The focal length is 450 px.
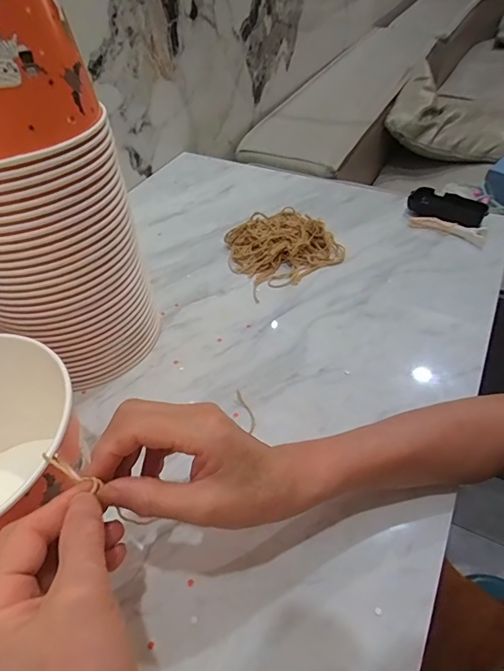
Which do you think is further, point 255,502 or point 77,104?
point 77,104

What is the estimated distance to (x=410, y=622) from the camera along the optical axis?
1.066ft

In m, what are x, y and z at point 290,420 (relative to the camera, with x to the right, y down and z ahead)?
(0.038, 0.085, 0.445)

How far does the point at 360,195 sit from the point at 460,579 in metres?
0.553

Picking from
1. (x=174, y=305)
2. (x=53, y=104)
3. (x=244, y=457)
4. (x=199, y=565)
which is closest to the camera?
(x=244, y=457)

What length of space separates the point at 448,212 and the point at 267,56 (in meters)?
0.686

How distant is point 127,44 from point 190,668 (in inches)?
30.85

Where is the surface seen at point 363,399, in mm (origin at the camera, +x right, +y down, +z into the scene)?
(114, 66, 460)

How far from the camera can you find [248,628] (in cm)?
32.7

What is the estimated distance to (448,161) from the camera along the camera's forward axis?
3.968ft

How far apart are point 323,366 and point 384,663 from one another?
10.45 inches

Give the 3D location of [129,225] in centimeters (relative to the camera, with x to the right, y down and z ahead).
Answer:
(-11.7, -10.5, 42.7)

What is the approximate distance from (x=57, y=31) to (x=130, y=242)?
173 mm

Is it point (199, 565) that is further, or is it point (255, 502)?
point (199, 565)

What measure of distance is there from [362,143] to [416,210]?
613 mm

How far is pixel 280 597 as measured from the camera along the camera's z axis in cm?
33.8

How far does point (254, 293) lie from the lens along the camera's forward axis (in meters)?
0.574

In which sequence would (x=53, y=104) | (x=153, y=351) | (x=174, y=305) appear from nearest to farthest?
(x=53, y=104) → (x=153, y=351) → (x=174, y=305)

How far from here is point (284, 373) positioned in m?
0.484

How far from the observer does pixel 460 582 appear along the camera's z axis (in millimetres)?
512

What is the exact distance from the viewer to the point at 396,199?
2.345ft

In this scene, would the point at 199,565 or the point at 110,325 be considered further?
the point at 110,325

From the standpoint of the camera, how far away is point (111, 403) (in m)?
0.464
